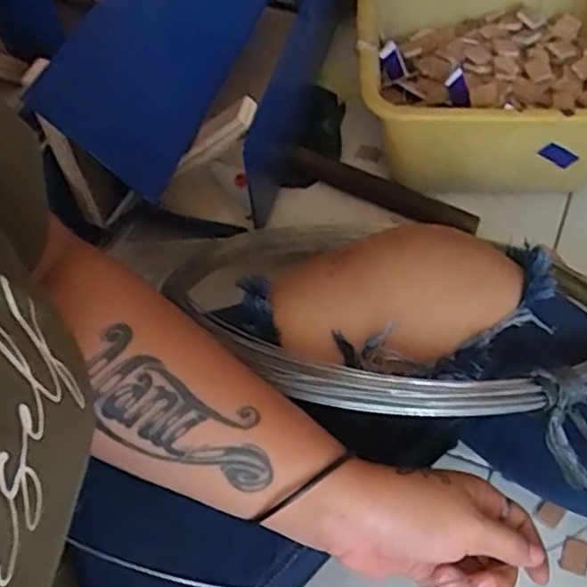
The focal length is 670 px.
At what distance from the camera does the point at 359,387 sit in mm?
349

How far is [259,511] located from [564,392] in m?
0.174

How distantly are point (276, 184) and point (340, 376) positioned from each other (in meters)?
0.379

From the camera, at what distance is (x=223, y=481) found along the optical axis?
32.2cm

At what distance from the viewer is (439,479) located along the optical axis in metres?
0.323

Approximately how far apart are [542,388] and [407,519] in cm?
10.9

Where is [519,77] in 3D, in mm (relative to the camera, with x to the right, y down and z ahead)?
(219, -206, 660)

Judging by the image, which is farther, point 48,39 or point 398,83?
point 398,83

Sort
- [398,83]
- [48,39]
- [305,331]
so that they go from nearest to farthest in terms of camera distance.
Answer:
[305,331] < [48,39] < [398,83]

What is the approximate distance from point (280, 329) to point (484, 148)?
306mm

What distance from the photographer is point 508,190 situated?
66.6cm

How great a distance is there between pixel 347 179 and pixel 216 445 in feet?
1.401

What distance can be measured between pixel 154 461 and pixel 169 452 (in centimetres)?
1.3

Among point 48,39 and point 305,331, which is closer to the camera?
point 305,331

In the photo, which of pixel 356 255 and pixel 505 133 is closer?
pixel 356 255

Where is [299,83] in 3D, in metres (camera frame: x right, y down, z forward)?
(0.009, -0.209, 0.715)

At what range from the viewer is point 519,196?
67.2cm

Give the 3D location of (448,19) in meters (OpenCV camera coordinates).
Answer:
(0.170, -0.294, 0.757)

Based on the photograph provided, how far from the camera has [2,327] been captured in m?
0.204

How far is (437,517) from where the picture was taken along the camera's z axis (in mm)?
309

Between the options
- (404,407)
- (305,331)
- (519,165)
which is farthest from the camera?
(519,165)

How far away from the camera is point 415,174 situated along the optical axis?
643mm

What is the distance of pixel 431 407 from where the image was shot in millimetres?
340
